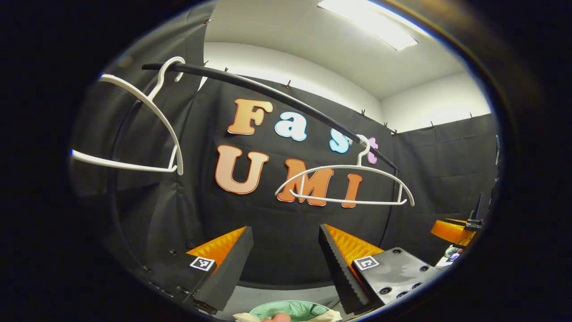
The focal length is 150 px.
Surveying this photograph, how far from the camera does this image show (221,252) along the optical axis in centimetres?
9.1

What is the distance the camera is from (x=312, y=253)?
2.654ft

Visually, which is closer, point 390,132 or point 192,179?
point 192,179

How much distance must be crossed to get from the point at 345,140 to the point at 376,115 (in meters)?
1.567

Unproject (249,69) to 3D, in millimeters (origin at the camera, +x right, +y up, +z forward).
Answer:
(-394, 1148, 1223)

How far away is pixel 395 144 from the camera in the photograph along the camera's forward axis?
3.727ft

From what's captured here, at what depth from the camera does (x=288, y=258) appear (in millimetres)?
788

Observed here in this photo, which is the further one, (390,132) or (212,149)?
(390,132)

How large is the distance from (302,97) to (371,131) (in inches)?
25.89

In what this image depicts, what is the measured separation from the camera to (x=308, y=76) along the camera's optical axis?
148.6cm

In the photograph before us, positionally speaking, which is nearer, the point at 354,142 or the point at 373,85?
the point at 354,142

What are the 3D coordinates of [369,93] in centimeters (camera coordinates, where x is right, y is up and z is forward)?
(149.3, 139.7, 194.7)

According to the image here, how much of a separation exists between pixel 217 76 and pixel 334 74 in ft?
7.209

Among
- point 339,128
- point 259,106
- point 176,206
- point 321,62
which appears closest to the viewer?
point 339,128

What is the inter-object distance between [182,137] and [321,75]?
1815 mm

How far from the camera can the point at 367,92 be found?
1898 millimetres

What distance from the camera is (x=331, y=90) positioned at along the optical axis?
157.2 centimetres

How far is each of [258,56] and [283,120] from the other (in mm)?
1249

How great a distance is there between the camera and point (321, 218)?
0.860 m

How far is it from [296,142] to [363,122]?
2.081ft

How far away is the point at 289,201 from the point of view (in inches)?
33.58

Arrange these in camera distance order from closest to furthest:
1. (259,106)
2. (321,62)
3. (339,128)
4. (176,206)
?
1. (339,128)
2. (176,206)
3. (259,106)
4. (321,62)

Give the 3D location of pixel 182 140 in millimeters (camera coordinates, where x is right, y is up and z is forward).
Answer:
(-687, 164, 760)
